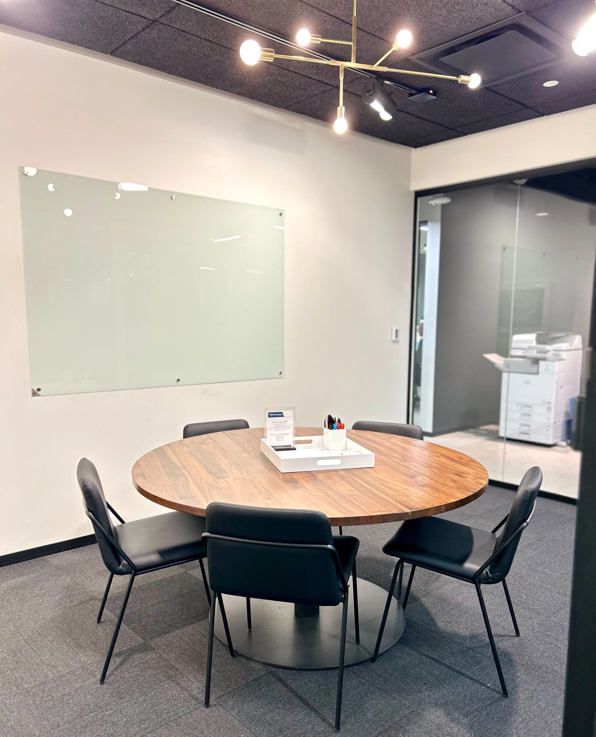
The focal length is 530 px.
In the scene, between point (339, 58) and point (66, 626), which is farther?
point (339, 58)

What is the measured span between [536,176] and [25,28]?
3772 millimetres

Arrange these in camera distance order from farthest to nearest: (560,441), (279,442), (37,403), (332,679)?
(560,441)
(37,403)
(279,442)
(332,679)

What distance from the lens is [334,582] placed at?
1786 mm

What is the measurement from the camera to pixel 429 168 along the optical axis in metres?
5.05

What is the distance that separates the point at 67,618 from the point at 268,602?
981 mm

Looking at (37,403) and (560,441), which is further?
(560,441)

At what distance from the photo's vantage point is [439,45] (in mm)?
3020

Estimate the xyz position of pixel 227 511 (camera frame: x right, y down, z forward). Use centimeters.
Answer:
(-23, 48, 175)

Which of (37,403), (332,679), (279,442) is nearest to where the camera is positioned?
(332,679)

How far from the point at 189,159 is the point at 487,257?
277 centimetres

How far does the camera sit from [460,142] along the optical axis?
15.6ft

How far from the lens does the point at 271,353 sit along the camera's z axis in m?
4.20

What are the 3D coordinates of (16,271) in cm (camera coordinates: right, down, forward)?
(-163, -56, 304)

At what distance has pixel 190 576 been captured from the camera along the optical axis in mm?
3008

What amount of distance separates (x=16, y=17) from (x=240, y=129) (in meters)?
1.55

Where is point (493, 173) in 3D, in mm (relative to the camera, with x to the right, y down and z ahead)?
(1689, -1691, 4547)

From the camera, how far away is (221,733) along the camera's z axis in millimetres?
1851

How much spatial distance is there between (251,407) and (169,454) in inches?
64.8

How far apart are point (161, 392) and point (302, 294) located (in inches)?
57.4

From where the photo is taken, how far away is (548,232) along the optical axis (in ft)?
14.1

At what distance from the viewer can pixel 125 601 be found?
2135 mm

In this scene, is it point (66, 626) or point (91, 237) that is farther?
point (91, 237)
